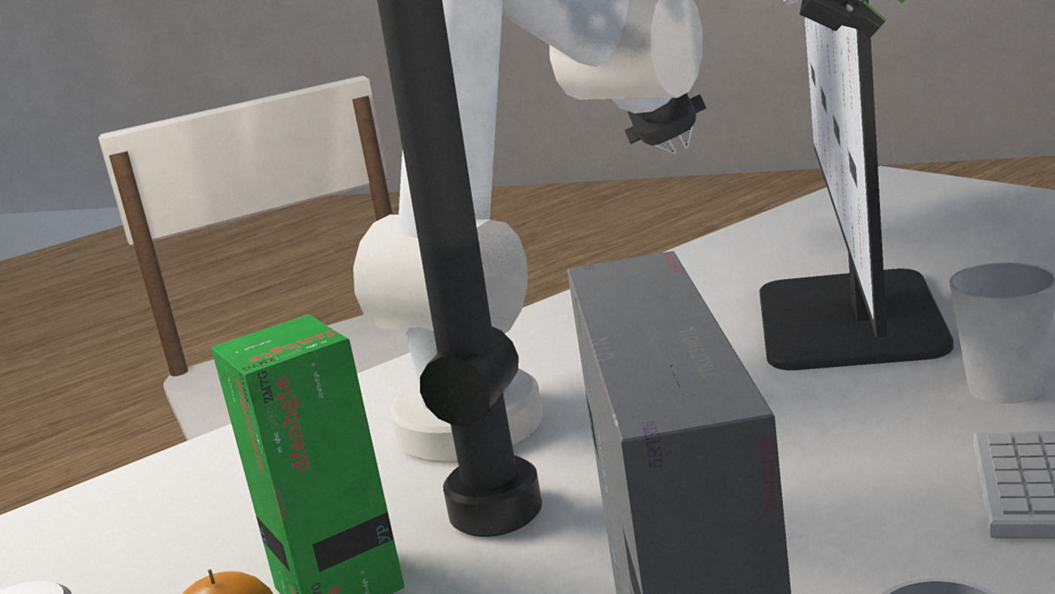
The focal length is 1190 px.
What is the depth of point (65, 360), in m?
3.42
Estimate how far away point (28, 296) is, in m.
4.10
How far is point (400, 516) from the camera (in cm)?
96.8
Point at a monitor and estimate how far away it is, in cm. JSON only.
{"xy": [830, 303], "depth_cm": 122.0}
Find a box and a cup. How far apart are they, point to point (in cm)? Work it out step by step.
Box: at (309, 459), depth ≈ 80.6 cm
Cup: at (1004, 328), depth ≈ 95.6 cm
Offset in the image plane ≈ 53.5 cm
Depth offset = 95.6 − 80.6 = 15.0 cm
Total distance = √(offset in the image plane² + depth offset²) = √(53.5² + 15.0²) = 55.6 cm
